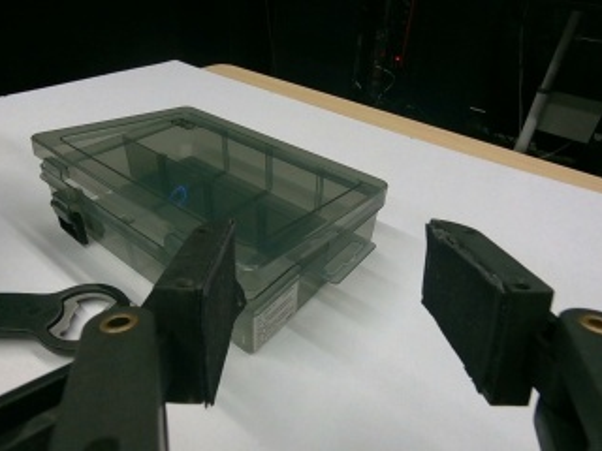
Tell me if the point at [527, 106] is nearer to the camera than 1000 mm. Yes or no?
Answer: No
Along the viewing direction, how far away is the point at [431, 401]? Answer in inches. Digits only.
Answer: 7.7
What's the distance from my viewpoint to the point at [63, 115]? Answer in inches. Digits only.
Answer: 17.1
